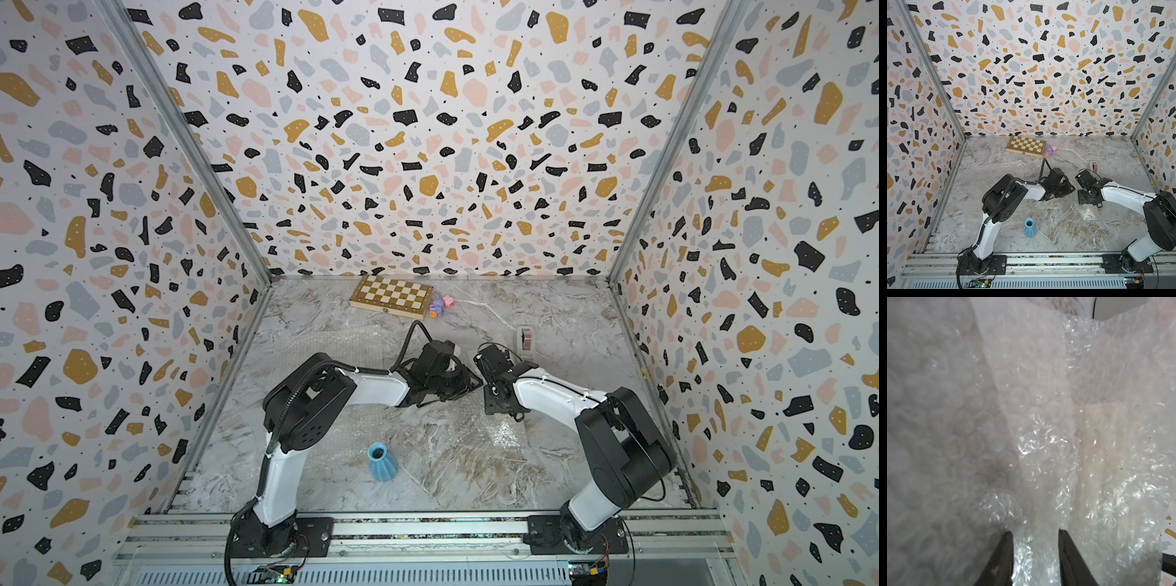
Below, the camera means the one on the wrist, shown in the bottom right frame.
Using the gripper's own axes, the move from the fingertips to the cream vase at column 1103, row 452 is 4.7cm right, 3.1cm up and 3.8cm forward.
